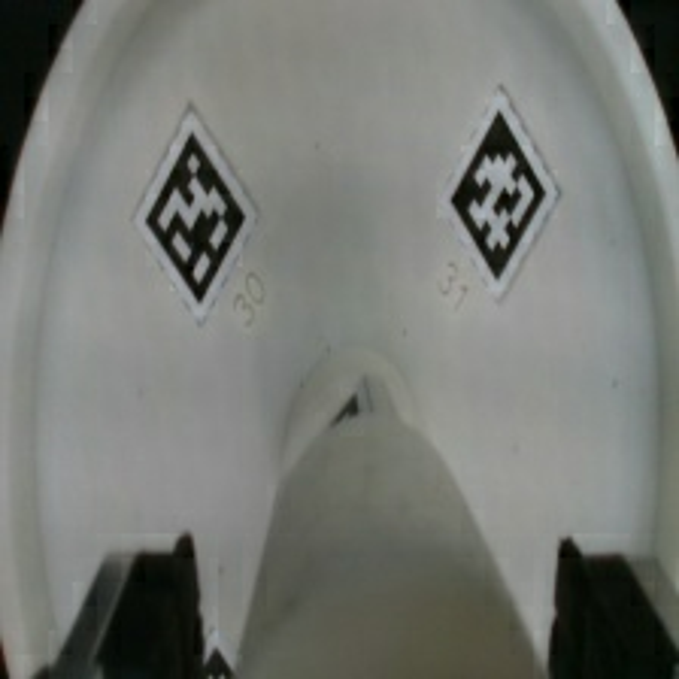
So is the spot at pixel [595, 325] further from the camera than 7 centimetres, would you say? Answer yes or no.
Yes.

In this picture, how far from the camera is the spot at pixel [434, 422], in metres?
About 0.14 metres.

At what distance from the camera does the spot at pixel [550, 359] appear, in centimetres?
Approximately 14 centimetres.

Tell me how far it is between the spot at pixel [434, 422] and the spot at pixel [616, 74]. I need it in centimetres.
Somewhere around 7 centimetres.

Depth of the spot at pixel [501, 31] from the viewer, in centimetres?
14 centimetres from the camera.

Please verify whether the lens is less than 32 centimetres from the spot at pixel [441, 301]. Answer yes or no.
Yes.

